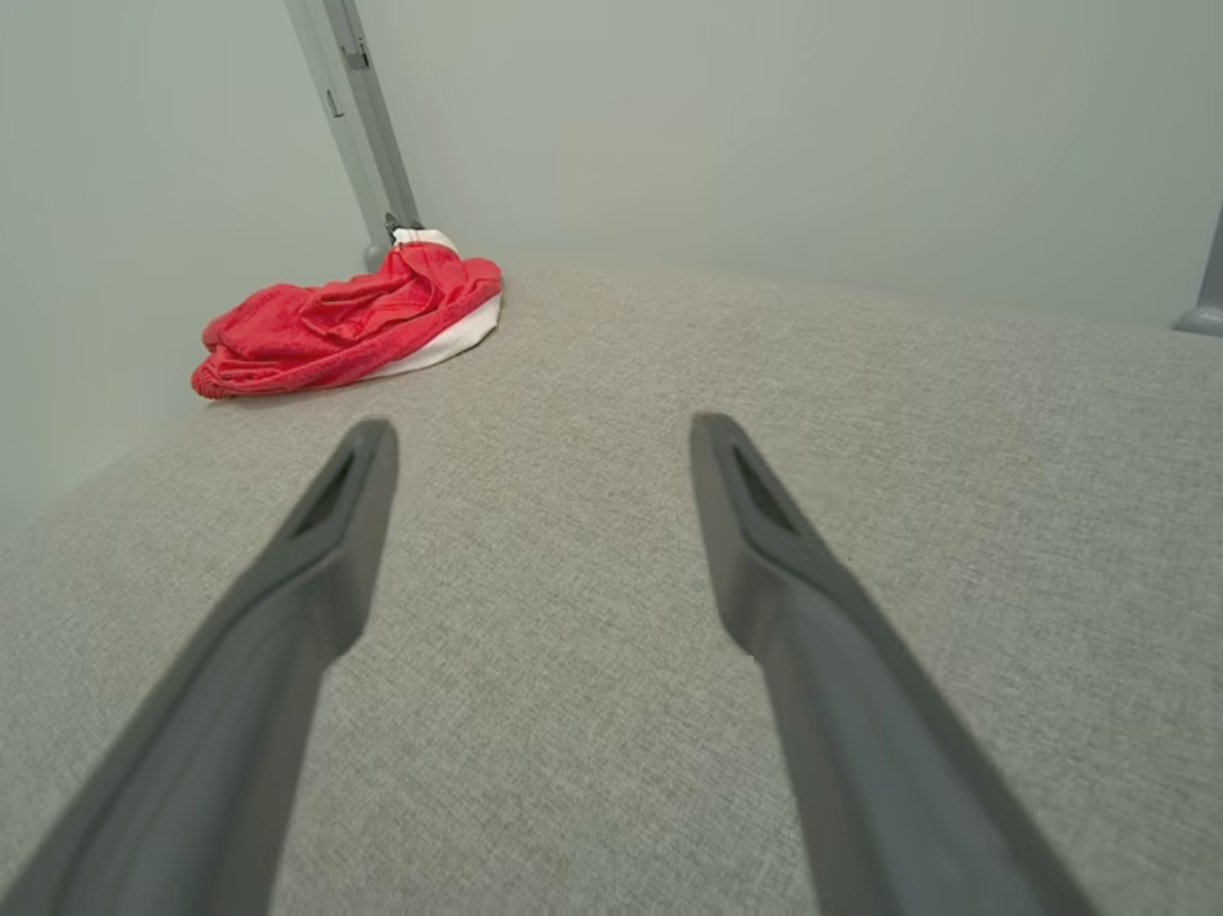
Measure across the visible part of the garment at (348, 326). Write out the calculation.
True size ~ 22.2 cm
Edges: (197, 393), (493, 263)
Apparent size = sqrt((493 - 197)**2 + (393 - 263)**2) = 323 px
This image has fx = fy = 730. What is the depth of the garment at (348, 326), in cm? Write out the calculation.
Distance = focal length * true size / apparent size = 730 * 22.2 / 323 = 50.2 cm
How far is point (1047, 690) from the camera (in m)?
0.19
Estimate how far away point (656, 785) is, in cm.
20.0
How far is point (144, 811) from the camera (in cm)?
5.6
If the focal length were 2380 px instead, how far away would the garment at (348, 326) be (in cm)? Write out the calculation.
Distance = focal length * true size / apparent size = 2380 * 22.2 / 323 = 163.6 cm
